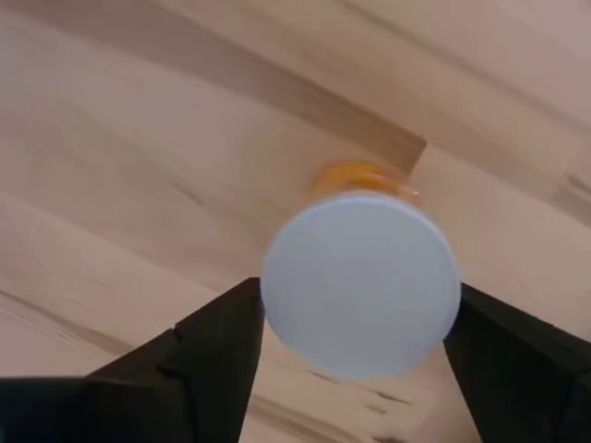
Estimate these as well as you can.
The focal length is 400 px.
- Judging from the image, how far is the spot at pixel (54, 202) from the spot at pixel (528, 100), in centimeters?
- About 18.5 centimeters, straight-line.
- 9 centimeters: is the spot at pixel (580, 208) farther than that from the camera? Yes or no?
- Yes
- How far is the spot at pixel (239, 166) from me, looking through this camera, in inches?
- Looks like 6.1 inches.
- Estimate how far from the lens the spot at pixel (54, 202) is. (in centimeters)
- 16.9 centimeters or so.
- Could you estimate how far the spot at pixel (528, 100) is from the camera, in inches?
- About 5.2 inches from the camera.
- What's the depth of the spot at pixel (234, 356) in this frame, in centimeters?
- The camera is 7.9 centimeters from the spot at pixel (234, 356).
